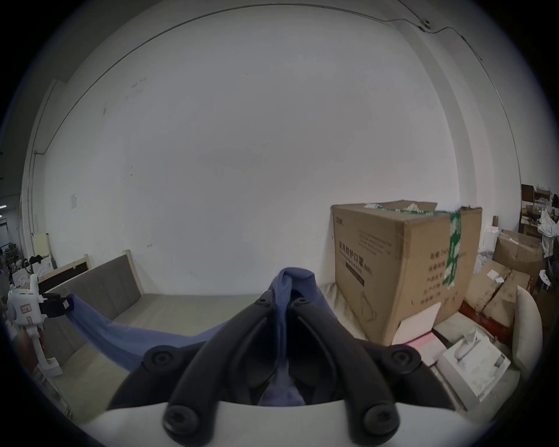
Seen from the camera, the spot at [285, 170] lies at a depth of 903 millimeters.
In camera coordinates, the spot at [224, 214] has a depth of 933 millimeters.
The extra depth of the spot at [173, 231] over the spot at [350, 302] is 210 millimeters.
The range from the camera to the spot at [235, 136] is 863 millimeters.
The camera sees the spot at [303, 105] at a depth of 833 millimeters.
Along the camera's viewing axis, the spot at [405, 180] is 890 millimeters out.
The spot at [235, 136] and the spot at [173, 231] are 715 millimeters apart.
